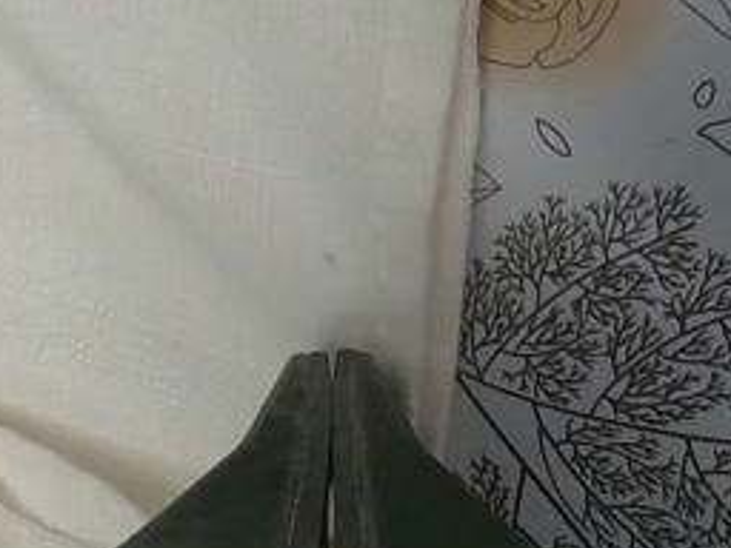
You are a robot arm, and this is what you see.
> the camera and the spot at pixel column 72, row 75 less than 0.08 metres apart?
No.
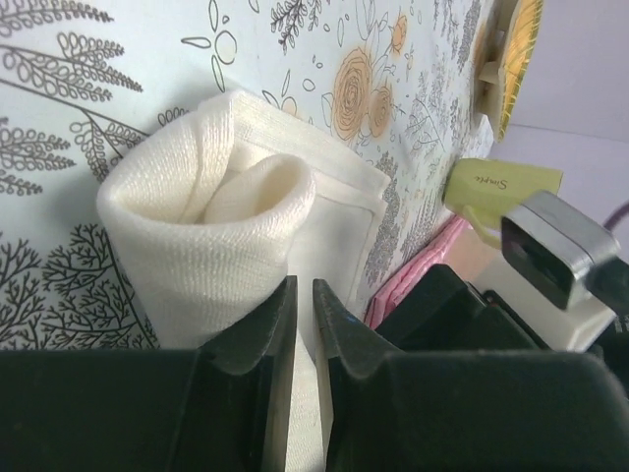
> the camera and the spot at pixel column 222, row 249 less than 0.2 metres apart?
Yes.
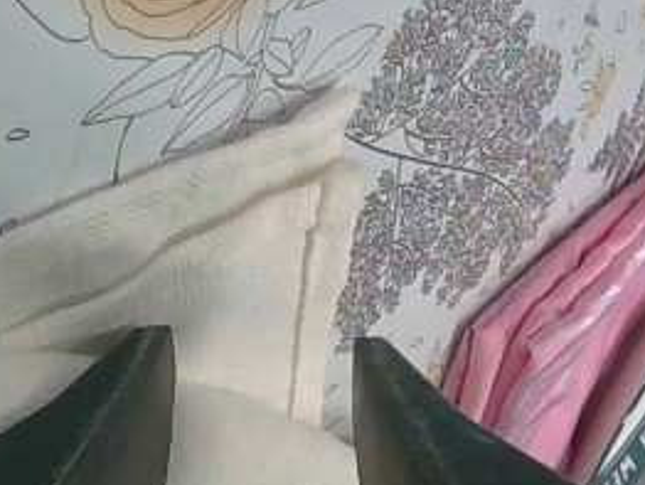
> the camera and the spot at pixel column 604, row 151 less than 0.1 metres apart?
No.
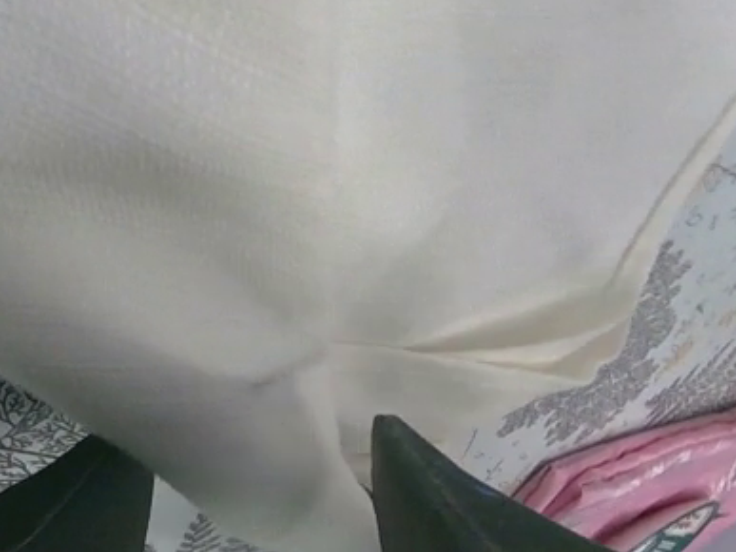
> the camera and the spot at pixel column 522, row 278 less than 0.29 metres apart?
Yes.
